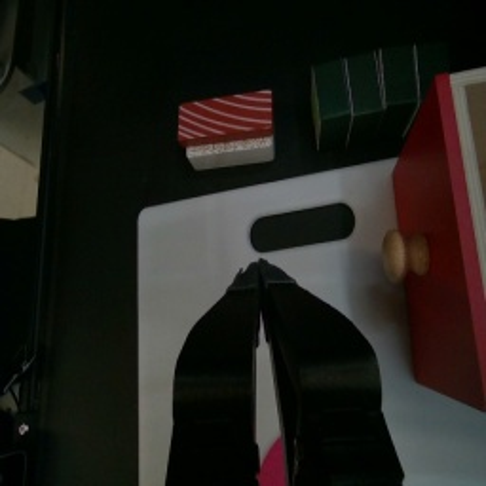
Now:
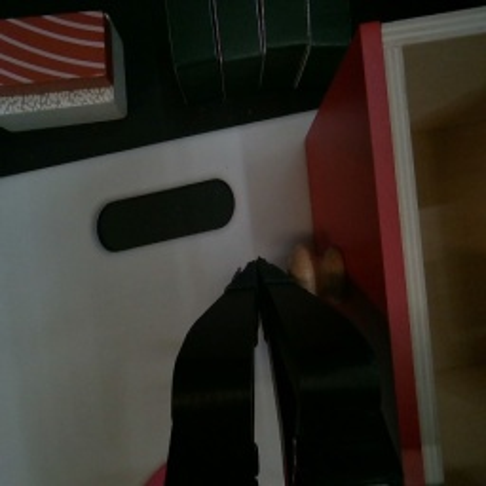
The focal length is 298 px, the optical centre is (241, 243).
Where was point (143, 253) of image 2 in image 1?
[283, 254]
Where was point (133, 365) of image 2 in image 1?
hidden
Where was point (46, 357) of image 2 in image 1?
hidden
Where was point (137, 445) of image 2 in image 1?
hidden
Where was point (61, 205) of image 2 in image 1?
[227, 218]
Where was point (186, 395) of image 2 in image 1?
on the gripper
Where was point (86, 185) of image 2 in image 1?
[244, 205]
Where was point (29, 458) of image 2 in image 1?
hidden
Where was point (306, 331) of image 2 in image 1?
on the gripper
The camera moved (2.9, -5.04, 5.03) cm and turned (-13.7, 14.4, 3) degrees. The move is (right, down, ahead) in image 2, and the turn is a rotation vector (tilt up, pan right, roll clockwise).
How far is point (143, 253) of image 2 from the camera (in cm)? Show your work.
Match in image 1: (283, 254)
Lens distortion: small
With the camera's turn undone = (283, 254) rotated by (13.7, -14.4, -3) degrees = (206, 181)
Parallax in y = 181 - 253 = -72 px
Pixels from centre = 181 - 243 = -62 px
Depth = (focal length * move down - pixels from centre * move ahead) / parallax = (298 * (-5.04) - (-62) * 5.03) / (-72) = (-1501.92 - (-311.86)) / (-72) = -1190.06 / (-72) = 16.5 cm
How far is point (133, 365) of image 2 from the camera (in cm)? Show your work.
Match in image 1: hidden, so can't triangulate
Estimated depth ≈ 16.2 cm
